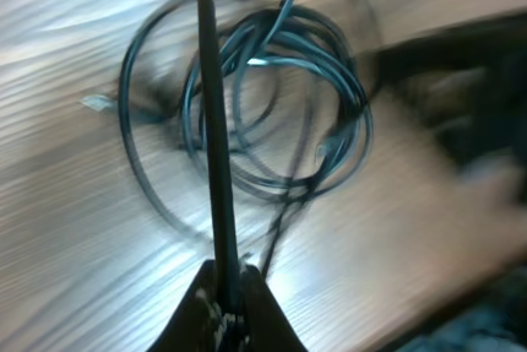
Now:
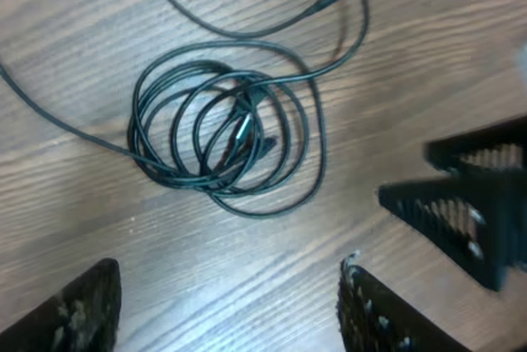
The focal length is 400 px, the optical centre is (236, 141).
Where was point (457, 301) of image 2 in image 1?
[403, 243]
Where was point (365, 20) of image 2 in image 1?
out of view
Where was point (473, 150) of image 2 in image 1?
[412, 72]
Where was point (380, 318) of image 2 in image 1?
on the gripper
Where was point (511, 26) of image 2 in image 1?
out of view
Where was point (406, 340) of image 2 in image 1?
on the gripper
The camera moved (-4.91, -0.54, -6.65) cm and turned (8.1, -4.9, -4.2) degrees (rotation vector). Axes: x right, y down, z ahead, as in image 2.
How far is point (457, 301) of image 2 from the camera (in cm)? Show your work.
Same point in image 1: (403, 243)
Lens distortion: small
With the camera's turn undone = (403, 243) rotated by (-8.1, 4.9, 4.2) degrees = (444, 326)
Shift in y = 326 - 301 = 25 px
Pixels from centre = 326 - 141 = 185 px
Depth = (focal length × move down - pixels from centre × move ahead) / shift = (400 × (-0.54) - 185 × (-6.65)) / 25 = (-216 - (-1230.25)) / 25 = 1014.25 / 25 = 40.6 cm
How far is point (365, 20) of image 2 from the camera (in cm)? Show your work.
Same point in image 1: out of view, so can't triangulate
Depth ≈ 37.2 cm
